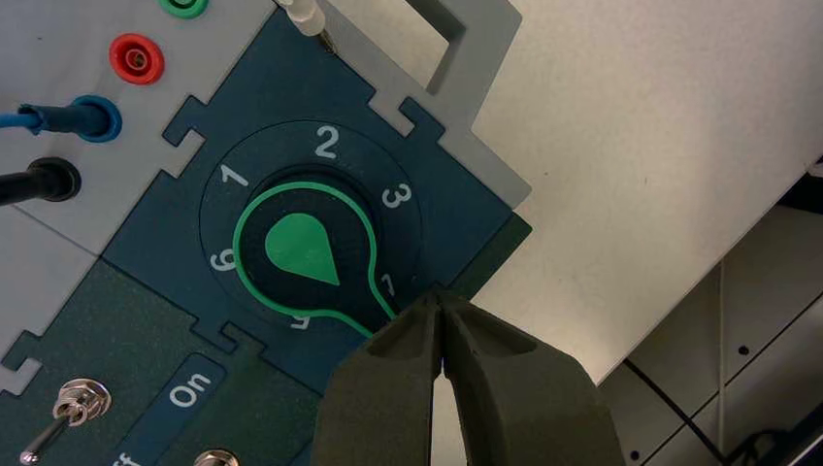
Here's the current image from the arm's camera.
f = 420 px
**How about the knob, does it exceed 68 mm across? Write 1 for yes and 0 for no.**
0

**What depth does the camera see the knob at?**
125 mm

